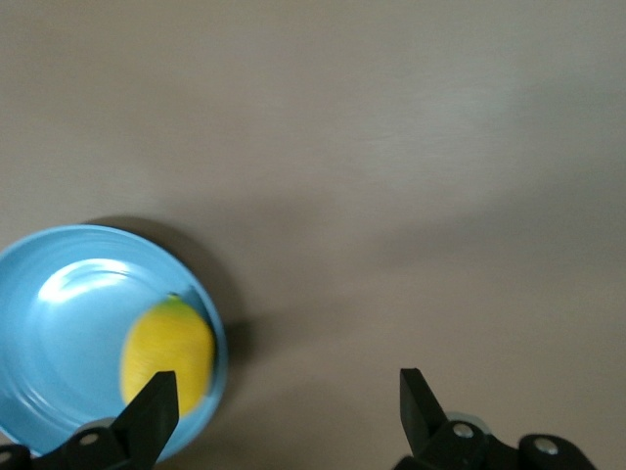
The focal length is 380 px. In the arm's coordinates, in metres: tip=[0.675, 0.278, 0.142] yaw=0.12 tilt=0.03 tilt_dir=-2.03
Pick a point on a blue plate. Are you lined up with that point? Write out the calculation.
Blue plate: at (76, 283)
Going straight down, the gripper lands at: (303, 287)
Offset right in the picture ≈ -0.175 m
Offset up in the picture ≈ 0.007 m
Picture right, in the arm's axes = (cos(yaw), sin(yaw)) = (cos(0.12), sin(0.12)) = (0.993, 0.120)
Picture up, in the arm's axes = (-sin(yaw), cos(yaw)) = (-0.120, 0.993)
Move = offset right · picture right + offset up · picture up = -0.175 · (0.993, 0.120) + 0.007 · (-0.120, 0.993) = (-0.175, -0.014) m
Goal = tip + move = (0.675, 0.278) + (-0.175, -0.014) = (0.500, 0.264) m
Length of the move = √((-0.175)² + (-0.014)²) = 0.176 m
Lined up (within 0.02 m)? 0.176 ≥ 0.02, so no
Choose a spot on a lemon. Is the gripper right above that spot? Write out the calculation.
Lemon: at (170, 338)
Going straight down, the gripper lands at: (303, 287)
Offset right in the picture ≈ -0.089 m
Offset up in the picture ≈ -0.021 m
Picture right, in the arm's axes = (cos(yaw), sin(yaw)) = (cos(0.12), sin(0.12)) = (0.993, 0.120)
Picture up, in the arm's axes = (-sin(yaw), cos(yaw)) = (-0.120, 0.993)
Move = offset right · picture right + offset up · picture up = -0.089 · (0.993, 0.120) + (-0.021) · (-0.120, 0.993) = (-0.086, -0.032) m
Goal = tip + move = (0.675, 0.278) + (-0.086, -0.032) = (0.589, 0.246) m
Length of the move = √((-0.086)² + (-0.032)²) = 0.092 m
Lined up (within 0.02 m)? 0.092 ≥ 0.02, so no
